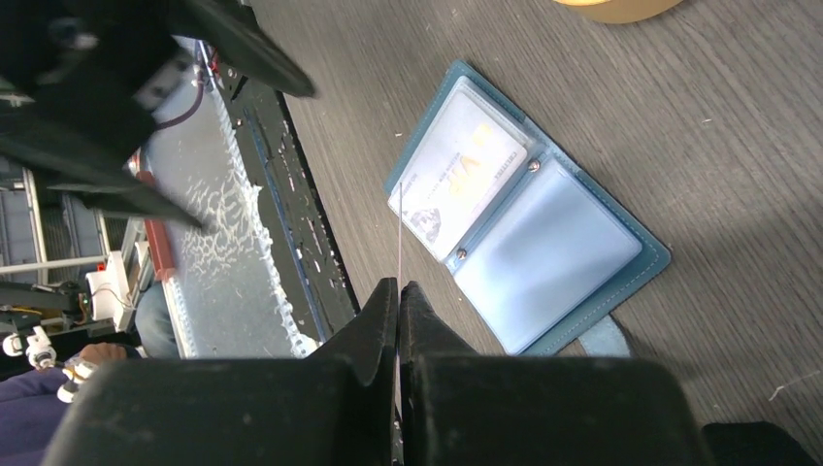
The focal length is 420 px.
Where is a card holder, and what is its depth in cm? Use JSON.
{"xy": [555, 254], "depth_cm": 21.2}
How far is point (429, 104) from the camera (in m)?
0.265
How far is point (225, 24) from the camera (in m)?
0.193
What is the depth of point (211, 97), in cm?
53.9
